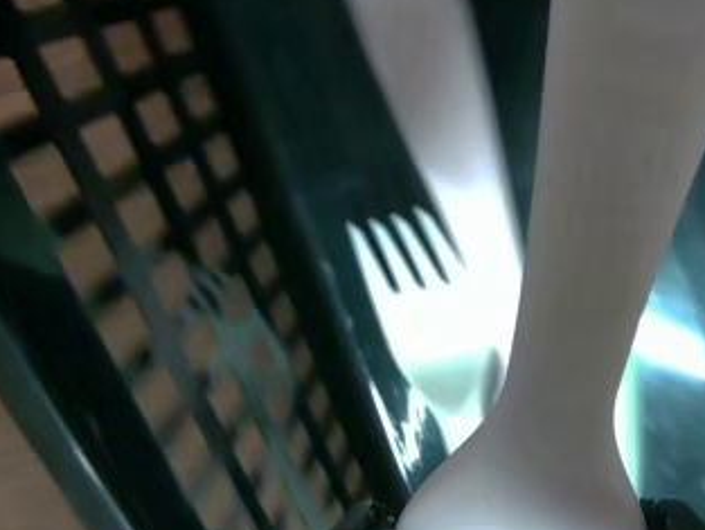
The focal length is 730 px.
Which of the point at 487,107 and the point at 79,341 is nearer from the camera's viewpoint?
the point at 79,341

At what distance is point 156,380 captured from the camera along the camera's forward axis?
0.141m

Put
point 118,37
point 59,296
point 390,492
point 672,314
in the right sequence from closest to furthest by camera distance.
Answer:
point 59,296 < point 118,37 < point 672,314 < point 390,492

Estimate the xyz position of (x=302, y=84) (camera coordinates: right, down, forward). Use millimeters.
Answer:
(-10, -39, 164)

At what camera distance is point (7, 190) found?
0.120 metres

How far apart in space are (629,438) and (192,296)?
118mm

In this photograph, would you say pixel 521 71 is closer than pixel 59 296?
No

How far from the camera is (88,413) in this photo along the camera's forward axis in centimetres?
12.5

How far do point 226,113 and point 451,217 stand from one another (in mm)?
55

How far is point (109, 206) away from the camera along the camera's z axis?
14.0 centimetres

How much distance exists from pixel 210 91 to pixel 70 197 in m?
0.046

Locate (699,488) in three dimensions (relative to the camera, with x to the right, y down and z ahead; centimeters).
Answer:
(9.7, 6.3, 19.0)

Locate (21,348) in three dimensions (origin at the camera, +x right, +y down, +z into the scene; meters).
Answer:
(-0.047, 0.012, 0.117)

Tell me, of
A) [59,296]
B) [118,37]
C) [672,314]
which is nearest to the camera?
[59,296]

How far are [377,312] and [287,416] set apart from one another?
3.3cm

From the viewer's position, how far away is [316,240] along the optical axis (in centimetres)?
18.0

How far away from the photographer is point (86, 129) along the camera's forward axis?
0.455 feet

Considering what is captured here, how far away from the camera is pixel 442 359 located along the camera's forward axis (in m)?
0.186

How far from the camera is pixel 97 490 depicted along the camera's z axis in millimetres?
125

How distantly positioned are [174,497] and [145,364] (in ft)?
0.078

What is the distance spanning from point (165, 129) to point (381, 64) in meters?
0.045

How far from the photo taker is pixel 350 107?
6.45 inches

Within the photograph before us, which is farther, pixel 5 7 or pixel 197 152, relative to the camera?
pixel 197 152
